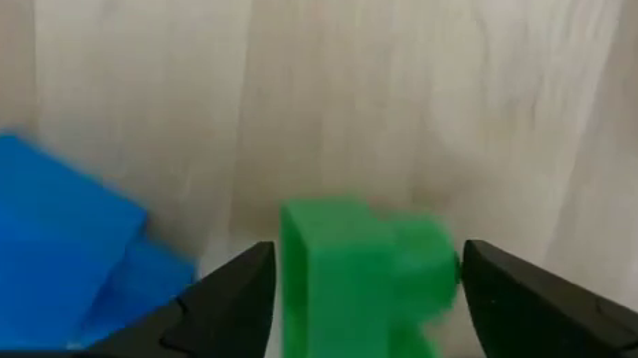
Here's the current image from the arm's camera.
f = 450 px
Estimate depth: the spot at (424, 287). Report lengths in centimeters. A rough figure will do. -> It's 10 centimeters away.
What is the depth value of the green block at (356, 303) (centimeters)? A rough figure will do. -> It's roughly 9 centimeters from the lens.
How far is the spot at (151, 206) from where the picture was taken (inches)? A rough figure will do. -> 4 inches from the camera.
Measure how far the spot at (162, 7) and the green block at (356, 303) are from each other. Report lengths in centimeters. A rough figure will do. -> It's about 8 centimeters.
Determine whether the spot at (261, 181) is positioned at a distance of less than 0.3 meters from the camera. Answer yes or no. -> yes
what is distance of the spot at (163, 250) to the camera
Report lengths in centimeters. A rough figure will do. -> 11 centimeters.
